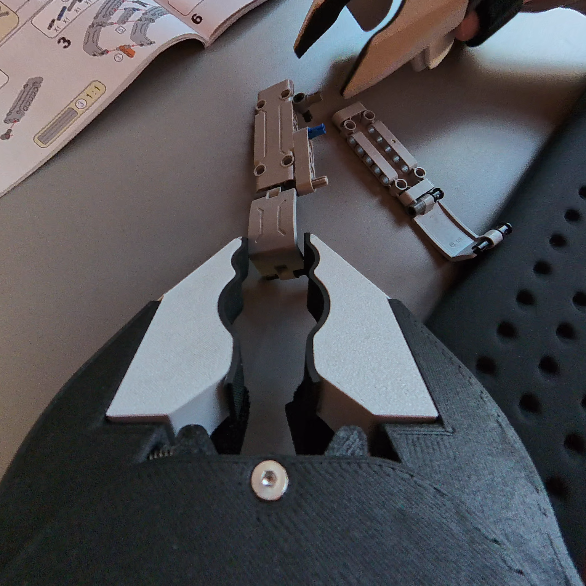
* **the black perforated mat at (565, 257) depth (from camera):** 16.8 centimetres.
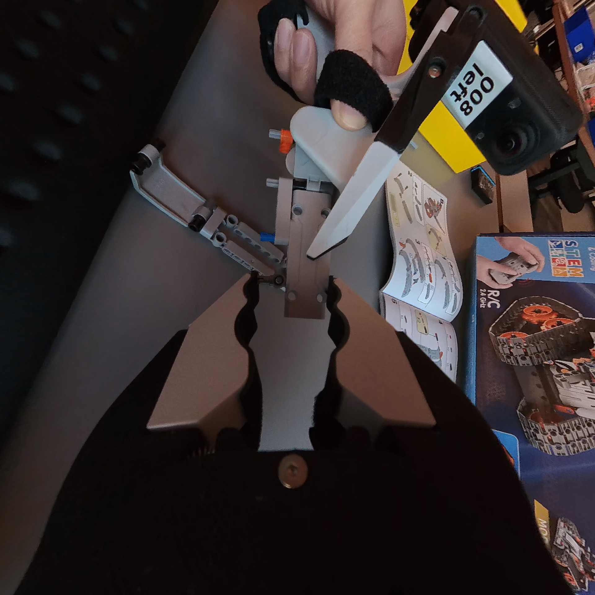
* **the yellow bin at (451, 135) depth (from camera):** 33.6 centimetres.
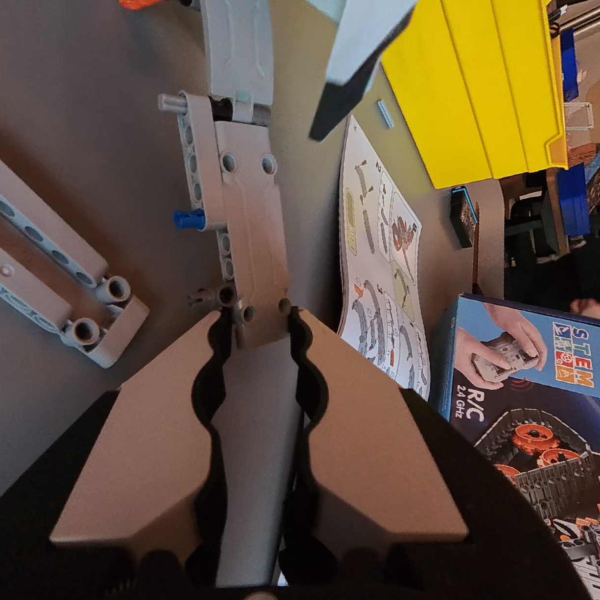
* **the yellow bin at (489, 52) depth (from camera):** 30.2 centimetres.
